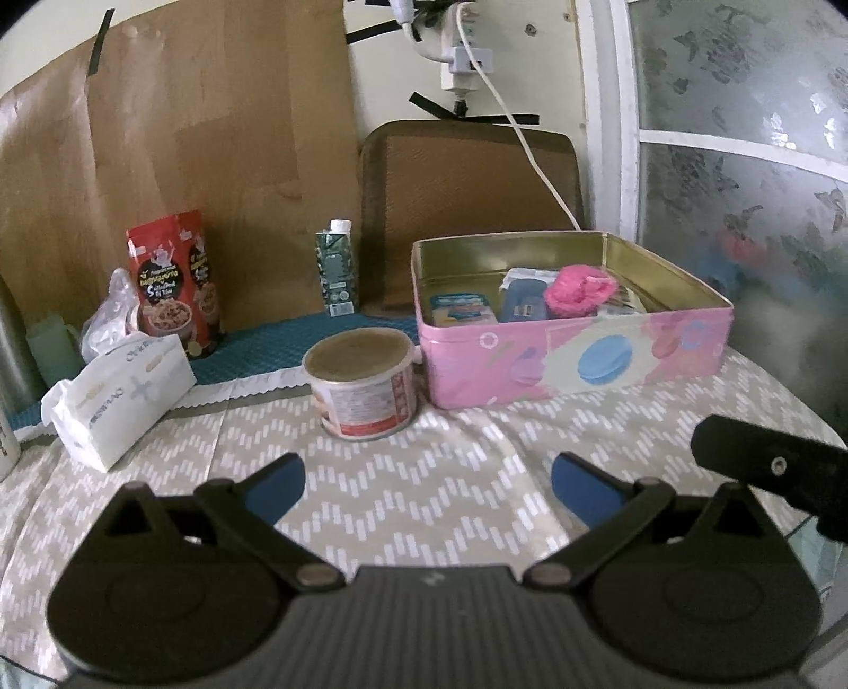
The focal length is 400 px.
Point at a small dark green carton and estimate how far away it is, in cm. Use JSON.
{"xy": [337, 271], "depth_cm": 48.8}
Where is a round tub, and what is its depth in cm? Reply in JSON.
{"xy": [363, 390], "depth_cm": 25.7}
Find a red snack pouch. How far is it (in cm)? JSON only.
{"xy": [173, 289], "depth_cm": 38.6}
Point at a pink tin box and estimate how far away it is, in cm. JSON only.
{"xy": [578, 366], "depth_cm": 28.9}
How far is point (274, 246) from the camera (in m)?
0.507
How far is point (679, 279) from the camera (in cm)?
37.1
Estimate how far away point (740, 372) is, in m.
0.301
